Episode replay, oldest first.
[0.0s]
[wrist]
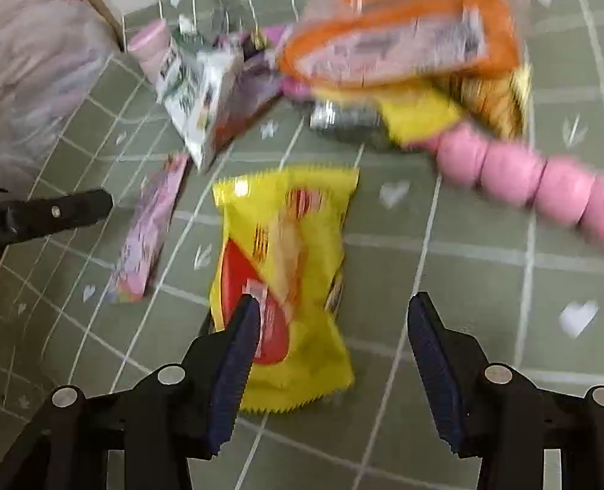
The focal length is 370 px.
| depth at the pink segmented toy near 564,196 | 12.1 centimeters. |
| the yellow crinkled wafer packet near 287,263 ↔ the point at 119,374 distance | 12.6 centimeters. |
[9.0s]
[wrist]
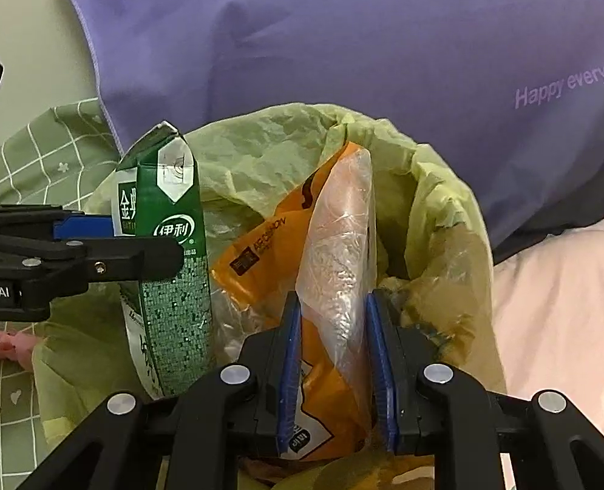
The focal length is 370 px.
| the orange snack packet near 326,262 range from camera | 11.4 centimeters. |
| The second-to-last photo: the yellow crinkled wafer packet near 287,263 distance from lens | 16.2 centimeters. |
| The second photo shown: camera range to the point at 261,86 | 28.1 centimeters. |
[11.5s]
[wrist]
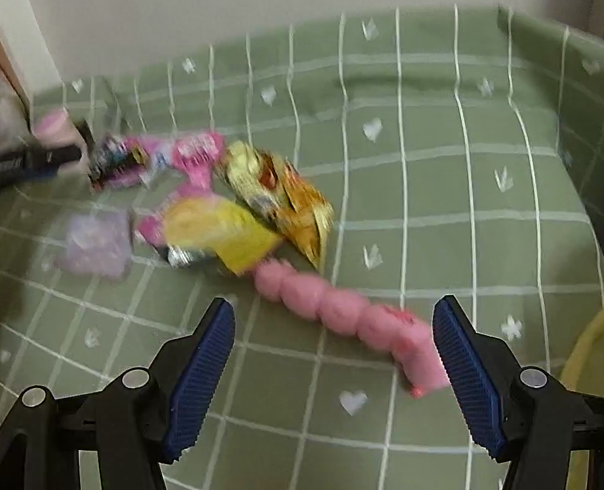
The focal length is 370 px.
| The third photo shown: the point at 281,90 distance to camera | 30.2 centimeters. |
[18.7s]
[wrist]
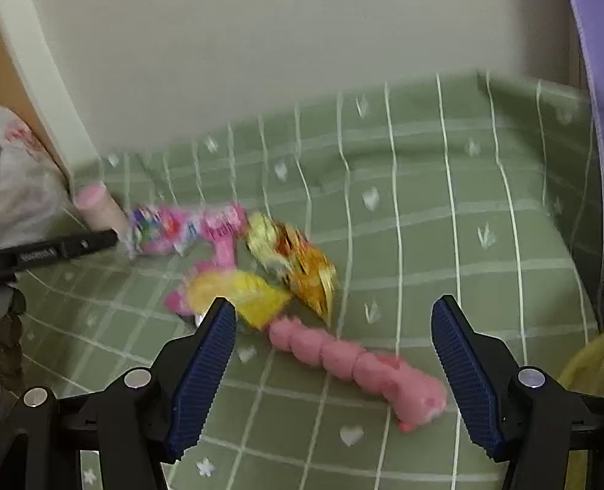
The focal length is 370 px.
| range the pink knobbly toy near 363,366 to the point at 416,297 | 7.1 centimeters. |
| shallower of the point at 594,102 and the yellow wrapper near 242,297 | The point at 594,102. |
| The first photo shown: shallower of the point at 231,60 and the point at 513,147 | The point at 513,147. |
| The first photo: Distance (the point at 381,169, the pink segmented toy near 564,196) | 9.7 centimeters. |
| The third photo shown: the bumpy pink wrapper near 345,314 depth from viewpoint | 20.7 centimeters. |
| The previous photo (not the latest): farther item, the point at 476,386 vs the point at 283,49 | The point at 283,49. |
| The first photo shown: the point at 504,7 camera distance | 12.6 centimeters. |
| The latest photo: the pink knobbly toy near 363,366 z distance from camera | 22.9 centimeters. |
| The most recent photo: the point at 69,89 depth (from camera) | 42.6 centimeters. |
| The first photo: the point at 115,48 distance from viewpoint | 35.3 centimeters. |
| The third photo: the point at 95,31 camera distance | 33.4 centimeters. |
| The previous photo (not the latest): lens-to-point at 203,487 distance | 18.0 centimeters. |
